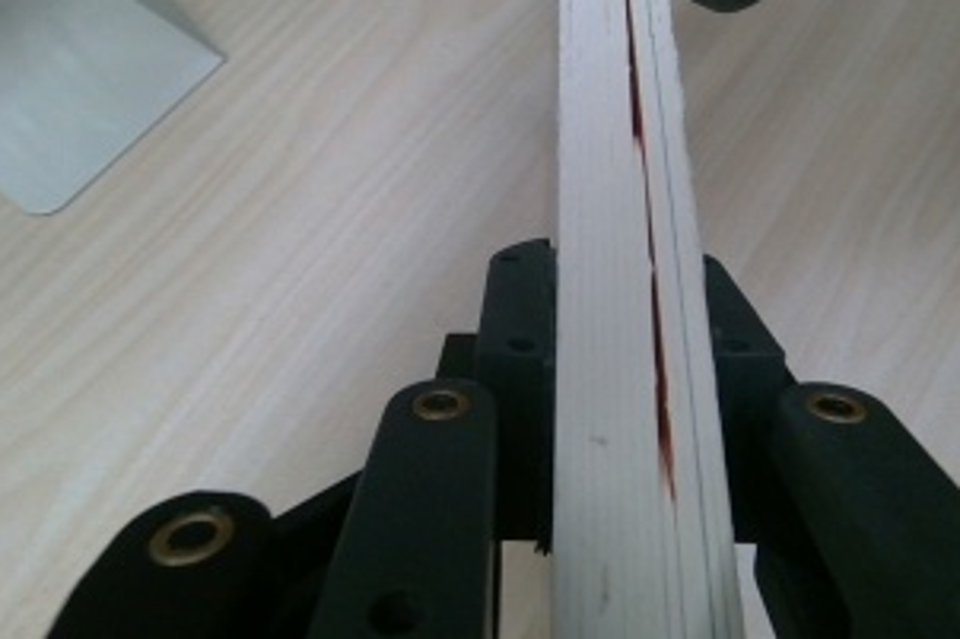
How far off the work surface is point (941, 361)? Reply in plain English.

Point (941, 361) is 0 millimeters above the work surface.

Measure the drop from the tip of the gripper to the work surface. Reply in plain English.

The fingertips are 99 millimeters off the work surface.

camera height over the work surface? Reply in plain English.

The camera is 207 millimeters above the work surface.

